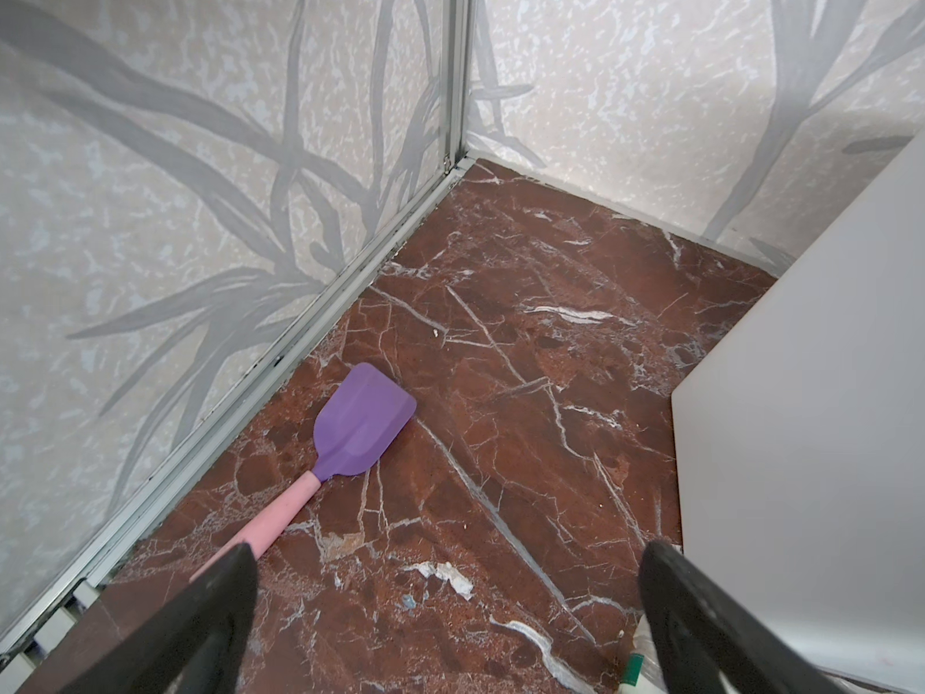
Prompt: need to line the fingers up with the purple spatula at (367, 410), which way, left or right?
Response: left

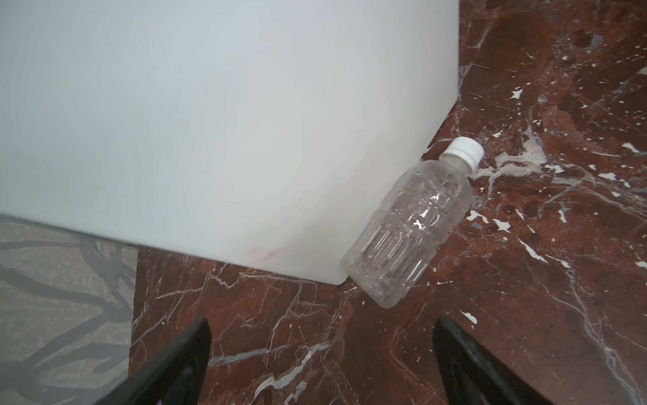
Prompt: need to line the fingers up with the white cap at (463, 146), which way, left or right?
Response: right

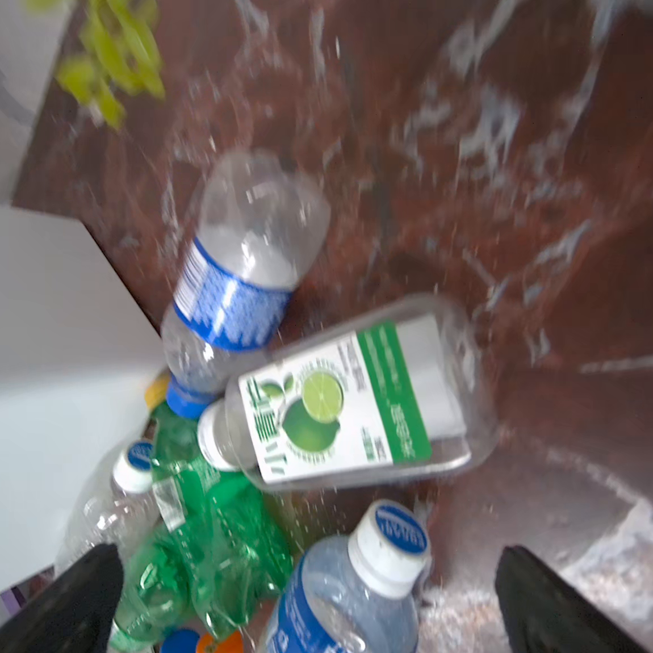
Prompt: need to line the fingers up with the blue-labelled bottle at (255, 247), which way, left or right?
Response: left

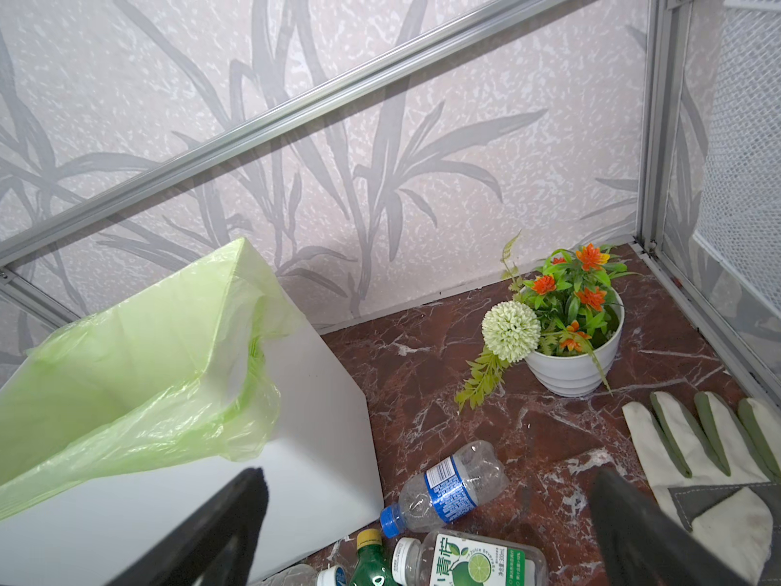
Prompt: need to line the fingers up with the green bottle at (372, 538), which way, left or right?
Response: left

